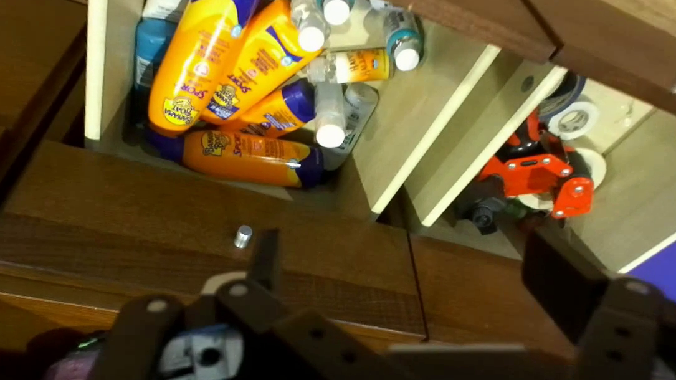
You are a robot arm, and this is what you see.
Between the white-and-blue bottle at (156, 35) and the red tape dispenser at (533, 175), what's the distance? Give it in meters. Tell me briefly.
Approximately 0.486 meters.
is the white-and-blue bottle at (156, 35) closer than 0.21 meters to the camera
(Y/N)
N.
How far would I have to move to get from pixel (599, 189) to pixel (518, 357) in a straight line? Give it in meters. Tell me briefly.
Roughly 0.650 meters in a straight line.
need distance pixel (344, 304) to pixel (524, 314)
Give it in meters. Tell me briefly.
They're about 0.206 meters apart.
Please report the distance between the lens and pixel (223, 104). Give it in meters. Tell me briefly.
0.513 meters from the camera.
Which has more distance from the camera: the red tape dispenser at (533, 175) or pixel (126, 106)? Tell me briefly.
Probably the red tape dispenser at (533, 175).
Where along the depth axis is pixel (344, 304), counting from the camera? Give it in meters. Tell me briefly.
It's roughly 0.391 meters from the lens.
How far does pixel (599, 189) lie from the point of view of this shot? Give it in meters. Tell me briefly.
Around 0.656 meters.
